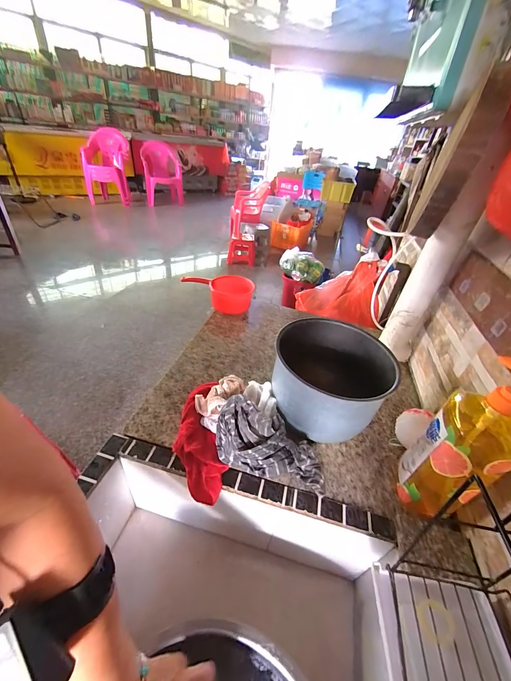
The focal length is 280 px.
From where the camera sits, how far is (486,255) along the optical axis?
0.552 m

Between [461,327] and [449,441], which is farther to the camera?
[461,327]

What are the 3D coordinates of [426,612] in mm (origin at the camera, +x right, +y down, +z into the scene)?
(213, 338, 345)

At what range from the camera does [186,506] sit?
0.539 m

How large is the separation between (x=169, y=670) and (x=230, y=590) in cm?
24.0

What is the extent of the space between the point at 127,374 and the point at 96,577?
1.528 m

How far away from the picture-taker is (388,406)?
0.662 m

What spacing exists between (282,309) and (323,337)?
1.161 ft

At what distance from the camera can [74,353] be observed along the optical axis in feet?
5.667

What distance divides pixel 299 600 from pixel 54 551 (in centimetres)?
48.5

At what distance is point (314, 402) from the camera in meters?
0.469

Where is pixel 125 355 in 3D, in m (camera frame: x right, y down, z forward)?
(-0.829, 0.095, 1.770)

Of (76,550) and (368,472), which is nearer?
(76,550)

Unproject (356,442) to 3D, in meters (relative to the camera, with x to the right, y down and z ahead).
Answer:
(0.203, 0.206, 0.561)

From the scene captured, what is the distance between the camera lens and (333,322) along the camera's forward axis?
615 millimetres

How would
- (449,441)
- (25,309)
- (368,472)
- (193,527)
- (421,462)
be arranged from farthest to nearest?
(25,309)
(193,527)
(368,472)
(421,462)
(449,441)

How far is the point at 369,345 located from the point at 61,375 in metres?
1.681

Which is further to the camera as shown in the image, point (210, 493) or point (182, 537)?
point (182, 537)

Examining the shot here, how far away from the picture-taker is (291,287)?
1510 millimetres

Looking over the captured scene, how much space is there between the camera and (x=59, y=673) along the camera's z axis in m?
0.206

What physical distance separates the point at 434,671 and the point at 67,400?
5.296ft

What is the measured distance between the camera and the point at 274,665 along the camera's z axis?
0.371 metres

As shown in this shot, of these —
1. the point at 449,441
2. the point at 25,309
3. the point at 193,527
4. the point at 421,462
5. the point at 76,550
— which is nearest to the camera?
the point at 76,550
